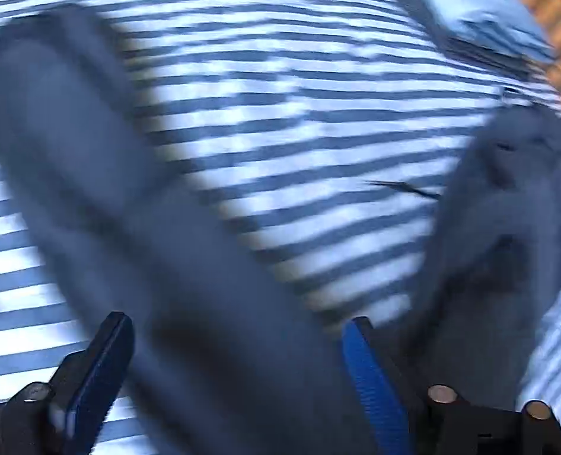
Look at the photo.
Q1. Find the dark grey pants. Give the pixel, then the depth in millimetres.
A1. (95,185), 164 millimetres

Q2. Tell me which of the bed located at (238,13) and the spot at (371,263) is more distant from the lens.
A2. The bed located at (238,13), it's more distant.

